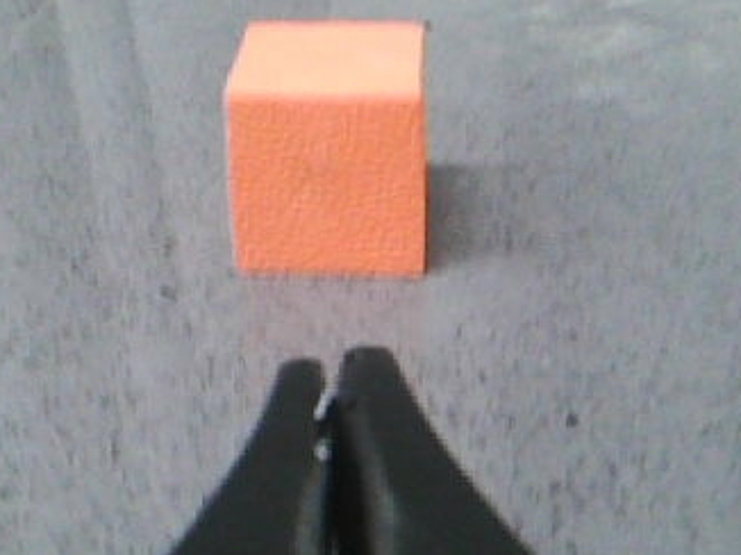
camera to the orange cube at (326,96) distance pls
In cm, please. roughly 32.3 centimeters
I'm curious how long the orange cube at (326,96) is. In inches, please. roughly 3.3 inches
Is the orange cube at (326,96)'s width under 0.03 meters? nope
